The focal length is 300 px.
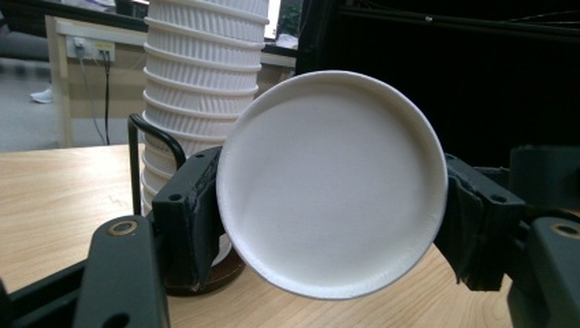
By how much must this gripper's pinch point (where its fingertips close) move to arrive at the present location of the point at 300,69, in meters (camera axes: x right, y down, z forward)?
(0.051, -0.505, 1.452)

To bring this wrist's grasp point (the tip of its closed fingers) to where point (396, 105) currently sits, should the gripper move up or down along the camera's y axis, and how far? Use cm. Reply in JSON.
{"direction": "up", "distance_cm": 2.3}

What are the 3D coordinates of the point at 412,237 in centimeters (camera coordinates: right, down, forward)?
(3.5, 2.1, 8.5)

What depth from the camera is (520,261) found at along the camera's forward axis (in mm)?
67

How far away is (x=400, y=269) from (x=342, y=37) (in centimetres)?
141.8

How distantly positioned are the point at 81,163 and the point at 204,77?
11.46 inches

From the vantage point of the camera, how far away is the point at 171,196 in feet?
0.243

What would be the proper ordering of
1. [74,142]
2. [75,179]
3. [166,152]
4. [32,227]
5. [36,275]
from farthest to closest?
1. [74,142]
2. [75,179]
3. [32,227]
4. [36,275]
5. [166,152]

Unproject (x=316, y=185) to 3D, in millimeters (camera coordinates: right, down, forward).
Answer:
(9, 7, 90)

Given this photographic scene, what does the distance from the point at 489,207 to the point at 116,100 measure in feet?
5.081

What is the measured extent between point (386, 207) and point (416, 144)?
21 millimetres

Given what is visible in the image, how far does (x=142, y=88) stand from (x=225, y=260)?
1379 mm

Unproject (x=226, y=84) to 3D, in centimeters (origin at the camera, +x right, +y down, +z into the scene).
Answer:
(-3.9, -5.0, 18.6)

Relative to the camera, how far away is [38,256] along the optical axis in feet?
0.770

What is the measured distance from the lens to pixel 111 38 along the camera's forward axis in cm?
125.1

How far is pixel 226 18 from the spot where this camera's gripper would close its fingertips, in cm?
11.6

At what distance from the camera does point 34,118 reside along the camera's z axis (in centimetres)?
195.4

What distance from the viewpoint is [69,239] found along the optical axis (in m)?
0.255

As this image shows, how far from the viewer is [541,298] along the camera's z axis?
0.061 meters

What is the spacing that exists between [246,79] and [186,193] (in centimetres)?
13.9

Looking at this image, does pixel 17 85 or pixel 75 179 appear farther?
pixel 17 85

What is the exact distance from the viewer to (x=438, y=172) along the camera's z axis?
0.086 m

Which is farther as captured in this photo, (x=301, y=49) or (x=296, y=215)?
(x=301, y=49)

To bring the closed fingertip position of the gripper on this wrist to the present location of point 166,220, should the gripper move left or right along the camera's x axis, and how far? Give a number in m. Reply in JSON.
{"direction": "left", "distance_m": 0.041}

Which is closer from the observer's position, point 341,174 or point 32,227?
point 341,174

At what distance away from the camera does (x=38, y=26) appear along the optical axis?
2.610m

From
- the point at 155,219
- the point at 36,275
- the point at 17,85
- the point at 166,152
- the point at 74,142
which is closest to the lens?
the point at 155,219
